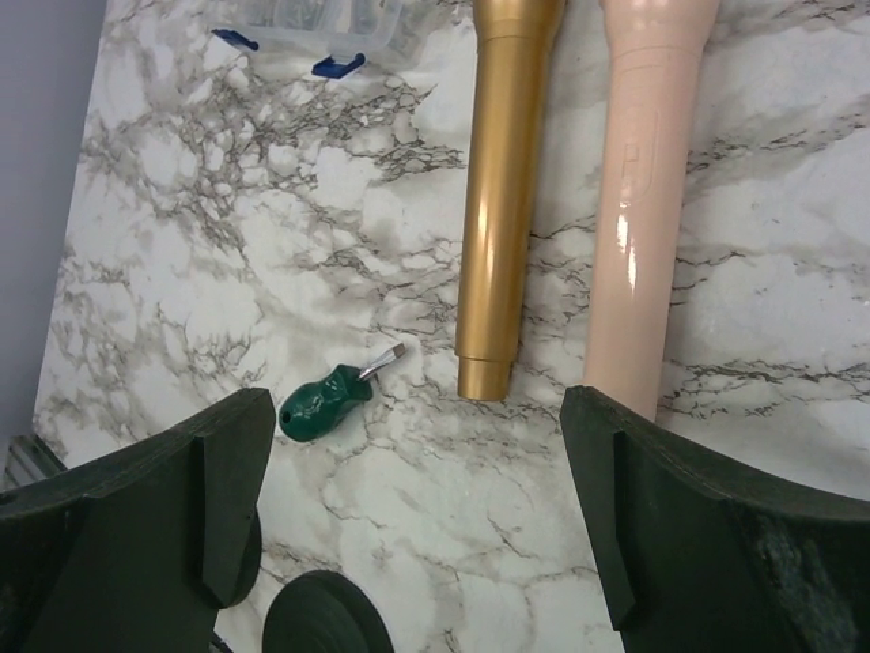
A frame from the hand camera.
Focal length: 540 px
> If you want to line up with the green stubby screwdriver seen at (x=324, y=402), is it a left or a right move?
Pretty sure it's left.
> How much approach distance remains between the fingertips and the green stubby screwdriver seen at (x=324, y=402)?
About 3.6 inches, forward only.
